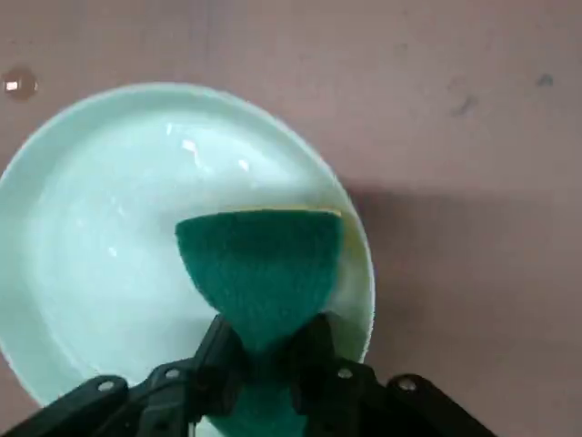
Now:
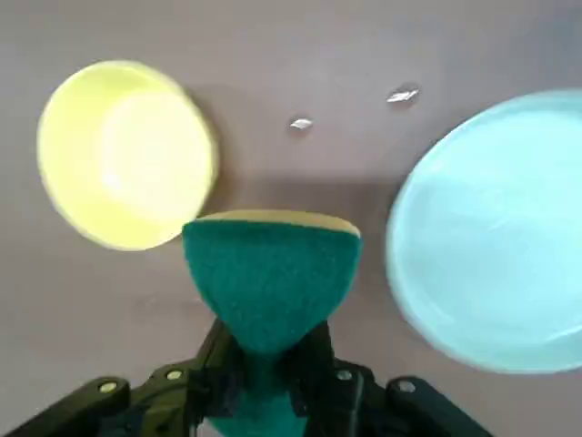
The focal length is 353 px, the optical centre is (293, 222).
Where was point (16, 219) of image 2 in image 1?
out of view
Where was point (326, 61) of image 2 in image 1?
out of view
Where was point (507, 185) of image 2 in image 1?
[156, 206]
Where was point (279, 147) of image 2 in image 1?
out of view
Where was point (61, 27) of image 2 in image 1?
out of view
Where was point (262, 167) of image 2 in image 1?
out of view
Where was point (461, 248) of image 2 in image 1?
[109, 291]
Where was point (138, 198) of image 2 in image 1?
out of view
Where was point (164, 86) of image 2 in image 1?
out of view
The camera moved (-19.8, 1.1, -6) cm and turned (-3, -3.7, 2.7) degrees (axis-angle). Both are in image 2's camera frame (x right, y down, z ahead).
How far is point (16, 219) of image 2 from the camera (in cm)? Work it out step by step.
In image 1: out of view, so can't triangulate
Depth ≈ 29.9 cm
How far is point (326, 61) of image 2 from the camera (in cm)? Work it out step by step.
In image 1: out of view, so can't triangulate
Depth ≈ 23.6 cm
